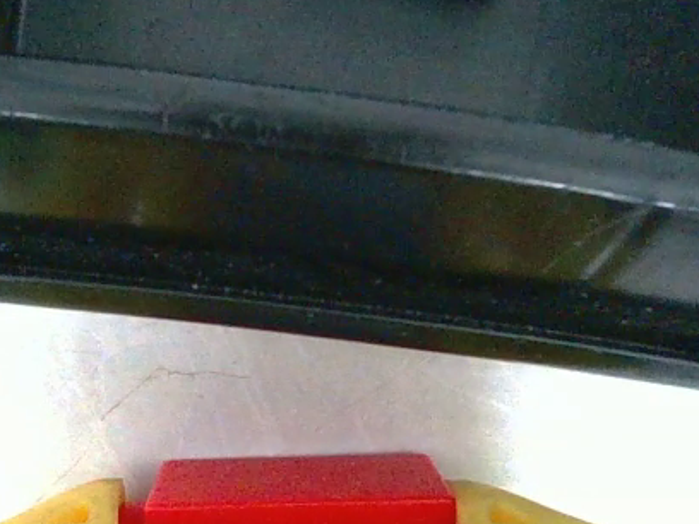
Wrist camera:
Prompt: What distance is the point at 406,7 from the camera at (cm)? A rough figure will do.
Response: Roughly 9cm from the viewpoint.

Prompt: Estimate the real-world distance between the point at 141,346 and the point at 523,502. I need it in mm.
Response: It comes to 54mm.

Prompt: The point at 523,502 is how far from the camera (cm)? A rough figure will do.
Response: About 8cm.

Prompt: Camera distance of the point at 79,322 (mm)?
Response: Around 91mm.

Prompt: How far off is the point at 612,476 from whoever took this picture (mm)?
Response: Roughly 104mm.

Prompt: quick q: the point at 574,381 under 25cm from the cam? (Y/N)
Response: Y

